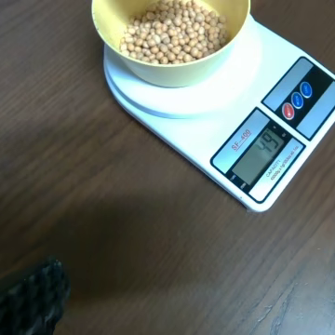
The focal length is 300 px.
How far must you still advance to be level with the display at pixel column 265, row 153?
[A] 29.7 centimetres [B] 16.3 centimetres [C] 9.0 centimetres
B
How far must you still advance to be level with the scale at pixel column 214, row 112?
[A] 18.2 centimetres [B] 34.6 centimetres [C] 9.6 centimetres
A
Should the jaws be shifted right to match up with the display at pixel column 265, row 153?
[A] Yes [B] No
A
